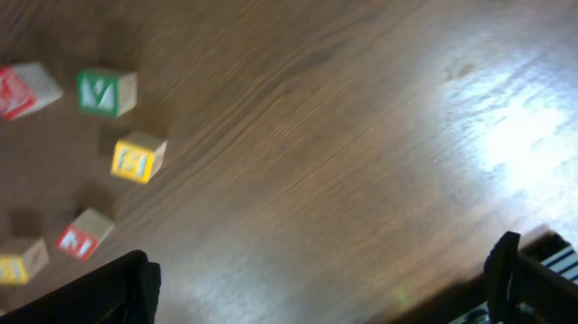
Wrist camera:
If the gripper pulled the yellow block seen at (14, 276) sideways toward itself, which way would the yellow block seen at (14, 276) slide, right or left, from the camera's view?
right

After img = np.fliplr(img), which side of the yellow block seen at (14, 276) is the green-faced cube seen at (107, 84) on, right or left?
left

Would the centre of the photo get closer to the green-faced cube seen at (107, 84) if the green-faced cube seen at (107, 84) were nudged slightly leftward?
no

Starting from the centre of the picture, which direction leads toward the yellow-faced cube seen at (141, 147), left or right?
left

